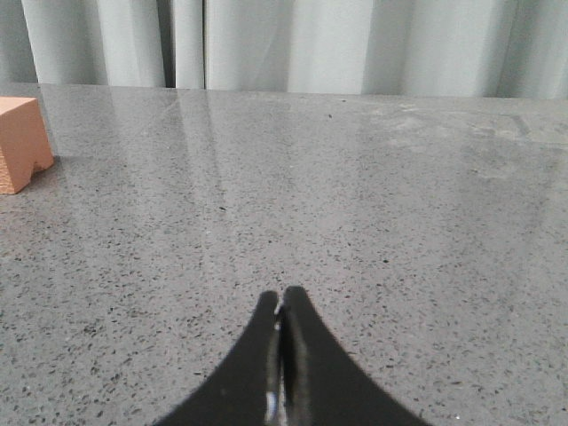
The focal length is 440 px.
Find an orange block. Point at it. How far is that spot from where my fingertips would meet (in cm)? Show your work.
Where the fingertips would meet: at (292, 322), depth ~ 11.7 cm
Orange block: at (27, 155), depth ~ 35.6 cm
Forward = object depth - fingertip depth = 35.6 - 11.7 = 23.9 cm
Right of the fingertips ~ -20.8 cm
Down from the fingertips ~ -7.0 cm
Total distance = sqrt(forward**2 + right**2 + down**2) = sqrt(23.9**2 + (-20.8)**2 + (-7.0)**2) = 32.4 cm
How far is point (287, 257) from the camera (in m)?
0.273
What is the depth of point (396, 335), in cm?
21.6
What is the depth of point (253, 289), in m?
0.246
